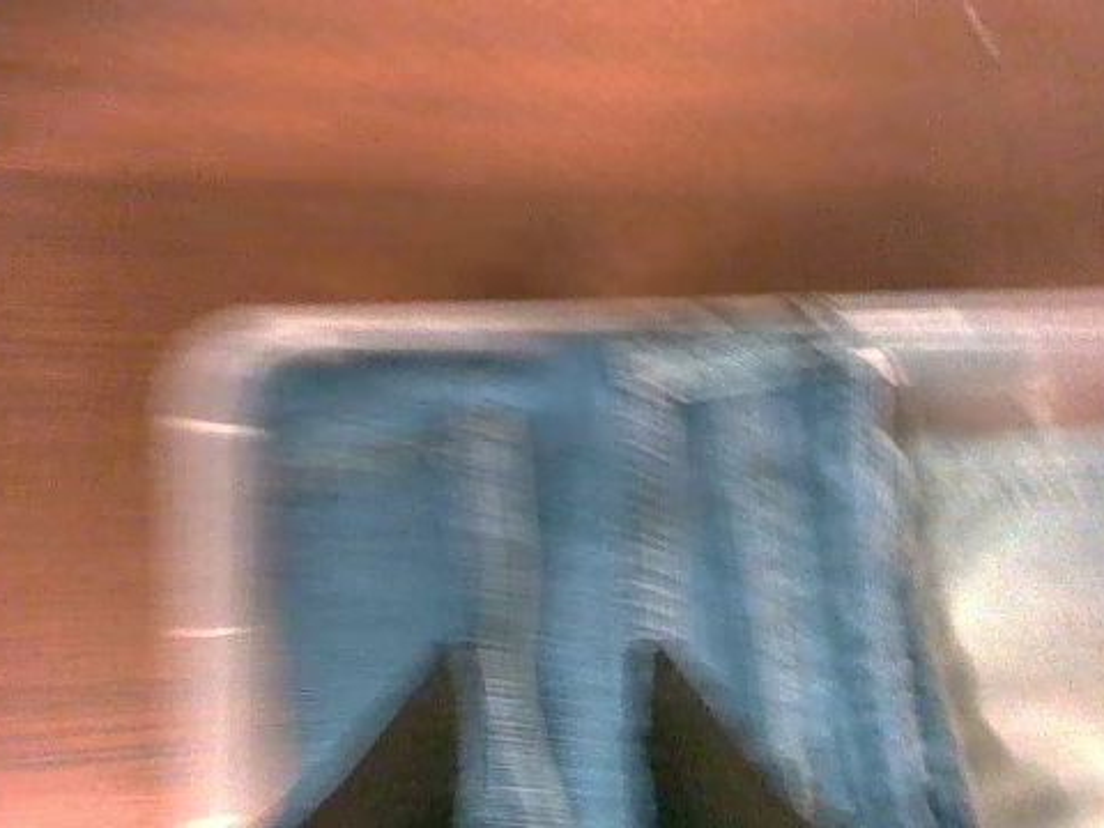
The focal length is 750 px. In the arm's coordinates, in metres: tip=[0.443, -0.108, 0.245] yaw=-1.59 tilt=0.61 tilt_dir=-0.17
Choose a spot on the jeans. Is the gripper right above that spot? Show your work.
Jeans: at (511, 481)
Spot straight below the gripper: (515, 594)
Gap right in the image ≈ -0.002 m
Gap up in the image ≈ 0.031 m
Image right, in the arm's axes = (cos(yaw), sin(yaw)) = (cos(-1.59), sin(-1.59)) = (-0.019, -1.000)
Image up, in the arm's axes = (-sin(yaw), cos(yaw)) = (1.000, -0.019)
Move = gap right × image right + gap up × image up = -0.002 × (-0.019, -1.000) + 0.031 × (1.000, -0.019) = (0.031, 0.001) m
Goal = tip + move = (0.443, -0.108) + (0.031, 0.001) = (0.474, -0.107) m
Distance to move = √(0.031² + 0.001²) = 0.031 m
Lined up (within 0.02 m)? 0.031 ≥ 0.02, so no
